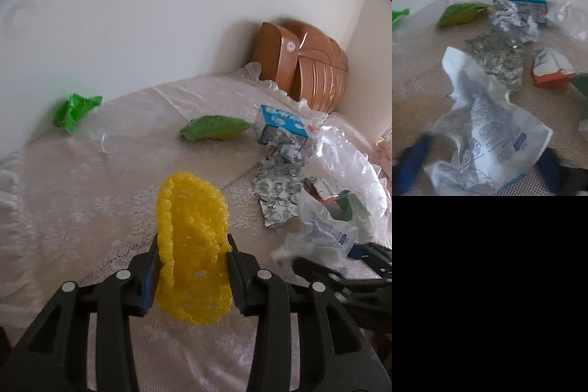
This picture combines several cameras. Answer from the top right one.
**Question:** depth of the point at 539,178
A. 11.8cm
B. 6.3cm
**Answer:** A

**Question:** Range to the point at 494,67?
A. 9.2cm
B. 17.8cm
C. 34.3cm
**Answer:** B

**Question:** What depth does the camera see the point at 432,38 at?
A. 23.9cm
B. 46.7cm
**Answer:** A

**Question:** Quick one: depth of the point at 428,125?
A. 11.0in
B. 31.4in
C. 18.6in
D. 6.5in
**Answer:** D

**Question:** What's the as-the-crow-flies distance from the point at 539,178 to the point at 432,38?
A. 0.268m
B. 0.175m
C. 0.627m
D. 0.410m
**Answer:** A

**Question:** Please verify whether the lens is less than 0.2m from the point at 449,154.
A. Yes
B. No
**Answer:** A

